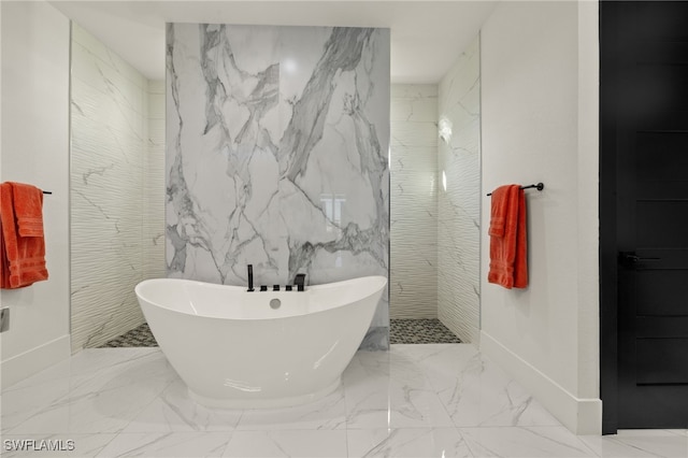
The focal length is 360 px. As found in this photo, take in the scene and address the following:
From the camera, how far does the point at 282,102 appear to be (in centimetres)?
280

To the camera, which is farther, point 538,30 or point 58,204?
point 58,204

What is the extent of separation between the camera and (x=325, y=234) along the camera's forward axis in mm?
2818

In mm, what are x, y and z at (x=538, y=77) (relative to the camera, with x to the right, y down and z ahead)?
(1084, -844, 2037)

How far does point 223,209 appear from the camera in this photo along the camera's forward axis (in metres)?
2.77

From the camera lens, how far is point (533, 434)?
1.71 meters

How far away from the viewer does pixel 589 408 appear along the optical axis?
1715 mm

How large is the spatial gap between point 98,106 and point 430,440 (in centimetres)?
344

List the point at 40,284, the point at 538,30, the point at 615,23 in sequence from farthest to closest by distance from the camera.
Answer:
1. the point at 40,284
2. the point at 538,30
3. the point at 615,23

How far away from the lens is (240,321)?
173 centimetres

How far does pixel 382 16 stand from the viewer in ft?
8.82

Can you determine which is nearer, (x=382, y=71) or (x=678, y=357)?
(x=678, y=357)

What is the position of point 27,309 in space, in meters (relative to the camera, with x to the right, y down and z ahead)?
(-2.03, 0.51, 2.34)

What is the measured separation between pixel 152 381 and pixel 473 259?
2502 millimetres

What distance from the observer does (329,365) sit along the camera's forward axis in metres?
1.98

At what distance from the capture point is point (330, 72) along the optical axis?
9.26ft

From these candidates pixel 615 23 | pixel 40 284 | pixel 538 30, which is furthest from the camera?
pixel 40 284

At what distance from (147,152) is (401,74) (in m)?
2.75

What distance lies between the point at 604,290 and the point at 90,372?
3057 mm

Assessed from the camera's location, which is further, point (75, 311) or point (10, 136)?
point (75, 311)

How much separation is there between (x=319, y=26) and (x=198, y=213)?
172cm

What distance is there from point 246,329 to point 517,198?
65.8 inches

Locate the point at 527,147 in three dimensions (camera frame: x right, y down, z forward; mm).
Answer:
(1079, -478, 2146)
